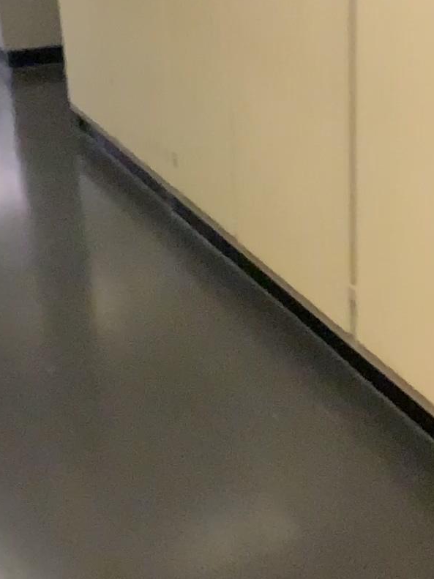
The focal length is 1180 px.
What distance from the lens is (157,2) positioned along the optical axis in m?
3.71

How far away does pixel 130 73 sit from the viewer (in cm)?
411

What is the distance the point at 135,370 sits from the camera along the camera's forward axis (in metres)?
3.06

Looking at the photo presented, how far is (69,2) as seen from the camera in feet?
15.2

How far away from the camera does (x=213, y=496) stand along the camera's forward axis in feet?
8.31

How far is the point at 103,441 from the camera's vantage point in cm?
275

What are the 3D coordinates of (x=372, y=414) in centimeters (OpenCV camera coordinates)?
(37, 30, 281)

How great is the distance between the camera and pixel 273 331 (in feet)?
10.6

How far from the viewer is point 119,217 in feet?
13.3

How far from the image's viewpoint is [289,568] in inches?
90.5
